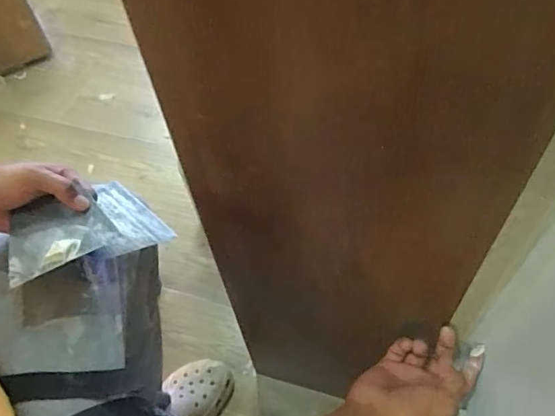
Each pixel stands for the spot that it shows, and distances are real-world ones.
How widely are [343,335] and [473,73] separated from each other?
459 mm

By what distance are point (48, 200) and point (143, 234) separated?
102mm

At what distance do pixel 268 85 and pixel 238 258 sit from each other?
0.904ft

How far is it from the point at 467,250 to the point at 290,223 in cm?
16.9

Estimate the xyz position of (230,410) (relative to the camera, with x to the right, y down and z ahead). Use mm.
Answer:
(-90, 387, 891)

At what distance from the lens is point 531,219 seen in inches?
13.51

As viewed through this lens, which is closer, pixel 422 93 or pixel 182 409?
pixel 422 93

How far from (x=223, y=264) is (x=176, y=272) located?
520mm

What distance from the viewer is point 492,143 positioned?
30.8cm

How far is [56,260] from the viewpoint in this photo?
48.0 cm

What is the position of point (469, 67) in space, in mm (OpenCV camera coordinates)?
(110, -80, 263)

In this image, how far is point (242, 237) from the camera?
518mm

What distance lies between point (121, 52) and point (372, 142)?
1470 mm

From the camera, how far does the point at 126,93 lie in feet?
4.830

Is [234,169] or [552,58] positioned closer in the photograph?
[552,58]

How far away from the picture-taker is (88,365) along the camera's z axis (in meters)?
0.464

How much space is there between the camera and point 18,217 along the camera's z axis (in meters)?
0.512

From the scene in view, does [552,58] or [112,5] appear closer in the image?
[552,58]

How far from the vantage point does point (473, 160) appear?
1.065ft

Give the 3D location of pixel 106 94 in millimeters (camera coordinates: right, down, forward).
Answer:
(-520, -347, 1480)

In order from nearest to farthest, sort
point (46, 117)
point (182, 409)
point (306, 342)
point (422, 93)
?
point (422, 93) < point (306, 342) < point (182, 409) < point (46, 117)

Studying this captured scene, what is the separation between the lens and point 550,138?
0.941 feet

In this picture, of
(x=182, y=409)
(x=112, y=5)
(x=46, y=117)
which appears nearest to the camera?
(x=182, y=409)
